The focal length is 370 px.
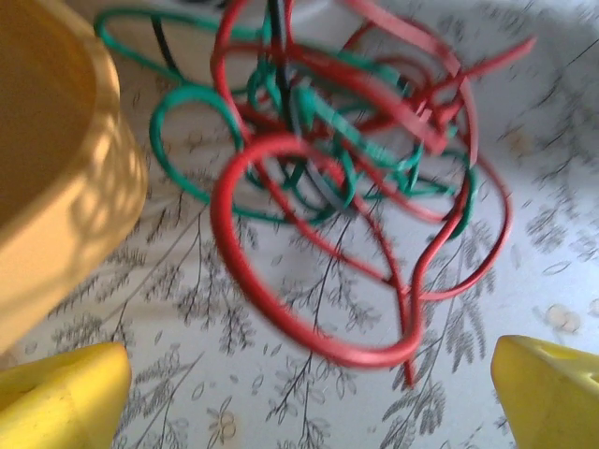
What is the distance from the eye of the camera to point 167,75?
18.9 cm

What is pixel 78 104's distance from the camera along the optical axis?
179mm

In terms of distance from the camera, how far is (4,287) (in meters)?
0.107

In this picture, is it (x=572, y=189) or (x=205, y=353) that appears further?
(x=572, y=189)

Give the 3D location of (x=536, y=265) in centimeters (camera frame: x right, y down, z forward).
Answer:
(10.6, 1.8, 16.4)

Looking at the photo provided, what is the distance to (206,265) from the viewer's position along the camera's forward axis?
0.160m

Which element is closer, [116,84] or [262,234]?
[116,84]

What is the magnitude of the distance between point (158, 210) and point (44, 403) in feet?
0.363

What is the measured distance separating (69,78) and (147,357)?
0.131m

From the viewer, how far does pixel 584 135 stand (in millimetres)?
189

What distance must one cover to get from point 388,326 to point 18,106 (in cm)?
20.7

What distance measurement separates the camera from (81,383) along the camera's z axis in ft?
0.253

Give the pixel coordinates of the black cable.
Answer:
(278, 23)

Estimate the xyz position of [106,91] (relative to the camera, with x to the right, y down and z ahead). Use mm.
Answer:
(-60, -41, 111)

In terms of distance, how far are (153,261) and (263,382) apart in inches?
2.75

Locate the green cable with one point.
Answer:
(155, 130)

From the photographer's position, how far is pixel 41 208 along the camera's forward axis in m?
0.098

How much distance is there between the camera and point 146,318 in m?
0.151

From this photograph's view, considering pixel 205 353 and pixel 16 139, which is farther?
pixel 16 139
